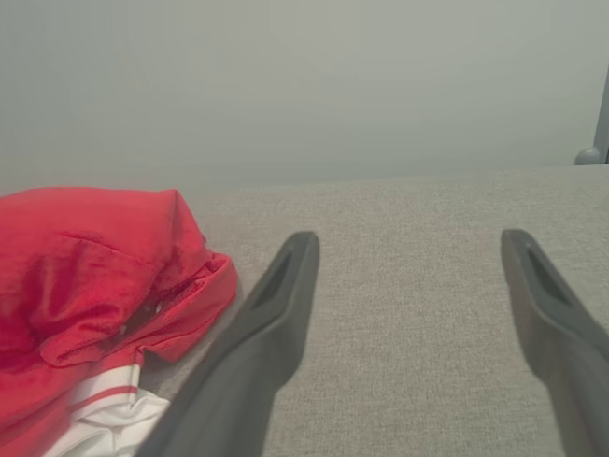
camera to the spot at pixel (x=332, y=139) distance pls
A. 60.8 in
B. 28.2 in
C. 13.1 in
B
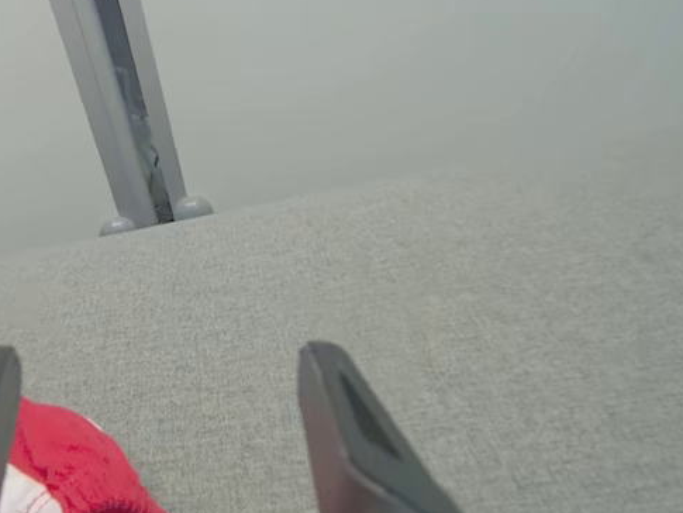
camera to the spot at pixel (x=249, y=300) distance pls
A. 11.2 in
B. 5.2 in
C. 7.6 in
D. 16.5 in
A
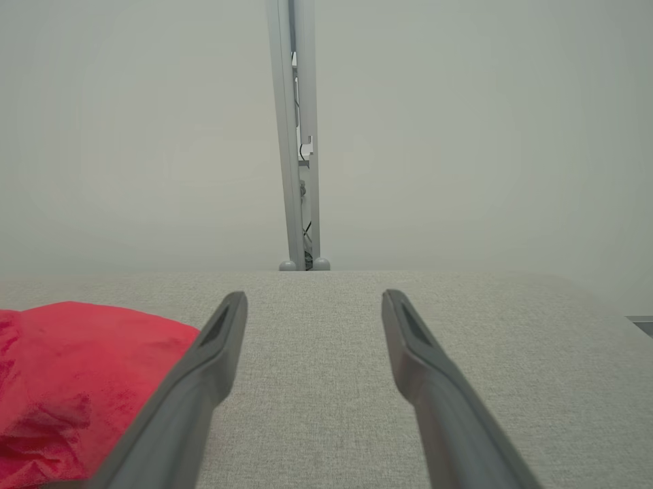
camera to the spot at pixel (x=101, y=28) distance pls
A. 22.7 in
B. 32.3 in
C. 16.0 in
A
